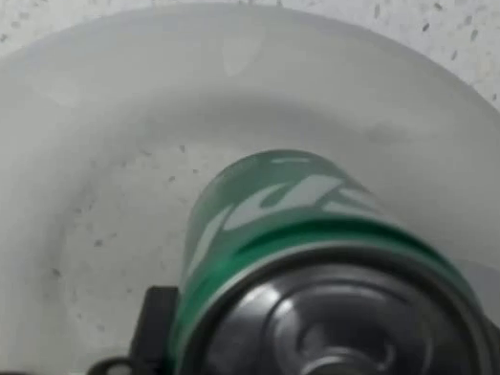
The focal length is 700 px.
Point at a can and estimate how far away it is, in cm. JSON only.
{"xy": [338, 352], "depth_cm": 12.8}
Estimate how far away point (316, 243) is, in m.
0.13
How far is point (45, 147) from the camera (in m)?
0.23
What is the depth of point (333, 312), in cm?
12.7
